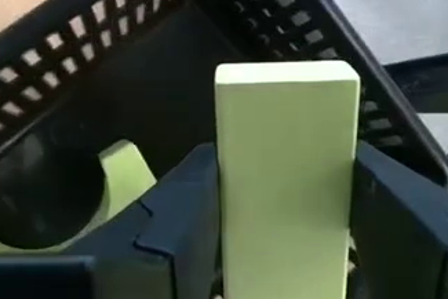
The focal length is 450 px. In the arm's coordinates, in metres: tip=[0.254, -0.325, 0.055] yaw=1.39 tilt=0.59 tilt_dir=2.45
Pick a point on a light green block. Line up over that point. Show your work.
Light green block: at (286, 104)
Spot straight below the gripper: (284, 162)
Gap right in the image ≈ -0.007 m
Gap up in the image ≈ 0.012 m
Image right, in the arm's axes = (cos(yaw), sin(yaw)) = (cos(1.39), sin(1.39)) = (0.180, 0.984)
Image up, in the arm's axes = (-sin(yaw), cos(yaw)) = (-0.984, 0.180)
Move = gap right · image right + gap up · image up = -0.007 · (0.180, 0.984) + 0.012 · (-0.984, 0.180) = (-0.013, -0.005) m
Target = tip + move = (0.254, -0.325) + (-0.013, -0.005) = (0.241, -0.330) m
Length of the move = √((-0.013)² + (-0.005)²) = 0.014 m
Already lined up (within 0.02 m)? 0.014 < 0.02, so yes
